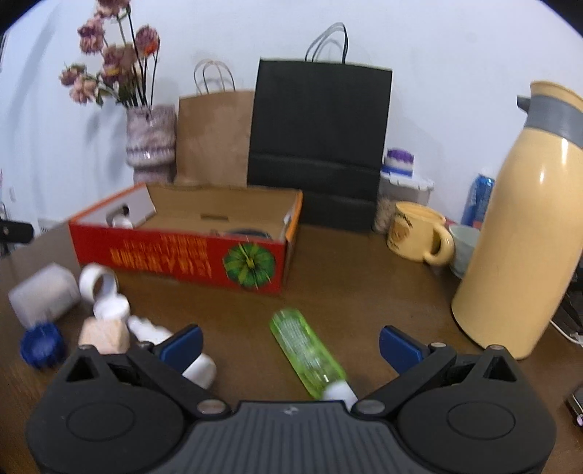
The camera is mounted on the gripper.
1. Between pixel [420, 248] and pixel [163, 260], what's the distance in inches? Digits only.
15.5
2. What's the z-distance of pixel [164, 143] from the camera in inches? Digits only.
21.3
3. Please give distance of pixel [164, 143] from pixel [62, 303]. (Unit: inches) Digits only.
18.1
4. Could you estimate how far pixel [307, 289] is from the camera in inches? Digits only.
13.2
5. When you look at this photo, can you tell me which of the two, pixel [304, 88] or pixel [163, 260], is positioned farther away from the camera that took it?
pixel [304, 88]
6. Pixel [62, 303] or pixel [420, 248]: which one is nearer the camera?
pixel [62, 303]
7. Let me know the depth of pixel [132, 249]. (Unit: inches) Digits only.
11.8
